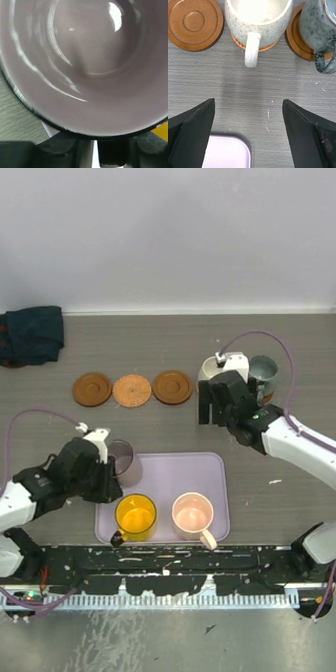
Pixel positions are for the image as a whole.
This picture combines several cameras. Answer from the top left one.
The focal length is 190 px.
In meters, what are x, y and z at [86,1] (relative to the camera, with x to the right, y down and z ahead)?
(0.002, -0.063, 0.144)

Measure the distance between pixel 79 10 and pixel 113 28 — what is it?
31 millimetres

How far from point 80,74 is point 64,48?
0.023m

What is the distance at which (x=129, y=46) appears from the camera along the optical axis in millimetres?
153

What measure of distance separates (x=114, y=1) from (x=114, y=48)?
3.6 centimetres

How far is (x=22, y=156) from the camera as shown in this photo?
1.38 inches

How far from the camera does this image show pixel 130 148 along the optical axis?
0.251 feet

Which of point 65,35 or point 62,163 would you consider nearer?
point 62,163

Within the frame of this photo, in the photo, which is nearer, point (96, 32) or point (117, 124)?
point (117, 124)

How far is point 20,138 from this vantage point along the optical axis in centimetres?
16.7

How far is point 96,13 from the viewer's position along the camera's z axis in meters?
0.148

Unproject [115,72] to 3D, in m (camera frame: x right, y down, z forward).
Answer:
(0.027, -0.010, 0.155)

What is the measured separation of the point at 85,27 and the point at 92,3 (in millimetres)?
19

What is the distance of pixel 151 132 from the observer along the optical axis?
0.091m

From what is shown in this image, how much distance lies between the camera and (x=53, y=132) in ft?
0.548

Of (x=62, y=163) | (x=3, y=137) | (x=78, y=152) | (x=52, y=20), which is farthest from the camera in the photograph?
(x=3, y=137)

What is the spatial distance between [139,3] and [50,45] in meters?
0.071

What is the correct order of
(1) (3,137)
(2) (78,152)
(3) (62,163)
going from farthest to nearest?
(1) (3,137), (2) (78,152), (3) (62,163)

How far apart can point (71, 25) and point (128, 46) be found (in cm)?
4.8

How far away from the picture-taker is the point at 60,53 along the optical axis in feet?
0.486

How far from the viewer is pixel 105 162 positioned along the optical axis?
0.316 ft

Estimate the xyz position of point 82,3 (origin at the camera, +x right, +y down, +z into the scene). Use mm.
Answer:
(-1, -61, 145)

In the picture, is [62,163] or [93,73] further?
[93,73]
